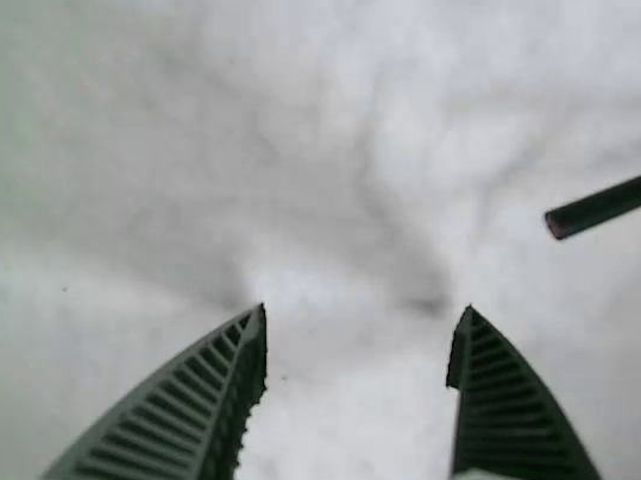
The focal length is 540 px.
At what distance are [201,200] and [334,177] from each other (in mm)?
27

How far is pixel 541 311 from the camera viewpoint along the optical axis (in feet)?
0.415

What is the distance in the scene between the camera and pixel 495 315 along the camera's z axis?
127 mm

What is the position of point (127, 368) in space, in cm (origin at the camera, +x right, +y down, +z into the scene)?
(-4.8, 3.2, 13.3)

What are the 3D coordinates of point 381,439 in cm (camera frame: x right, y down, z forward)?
(1.7, 5.5, 15.2)

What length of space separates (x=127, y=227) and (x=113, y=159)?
0.015 m

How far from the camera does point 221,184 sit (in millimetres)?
103

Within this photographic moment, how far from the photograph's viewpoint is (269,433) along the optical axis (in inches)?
5.89

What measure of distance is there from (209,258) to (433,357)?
6.0cm

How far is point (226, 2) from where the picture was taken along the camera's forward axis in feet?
0.275

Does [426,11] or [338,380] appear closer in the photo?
[426,11]

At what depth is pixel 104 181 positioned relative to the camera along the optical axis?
0.332 ft

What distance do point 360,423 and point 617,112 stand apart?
0.097m

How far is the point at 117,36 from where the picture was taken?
0.086m

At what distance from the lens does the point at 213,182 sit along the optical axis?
0.338ft

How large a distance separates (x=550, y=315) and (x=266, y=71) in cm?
8.5

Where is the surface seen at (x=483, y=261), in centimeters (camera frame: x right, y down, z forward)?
(3.5, 0.5, 11.7)

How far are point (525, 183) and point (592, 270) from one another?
0.029 meters

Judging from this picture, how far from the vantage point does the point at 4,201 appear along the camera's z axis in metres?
0.103

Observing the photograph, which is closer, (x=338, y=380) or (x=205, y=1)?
(x=205, y=1)

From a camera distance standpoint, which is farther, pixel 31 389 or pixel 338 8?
pixel 31 389
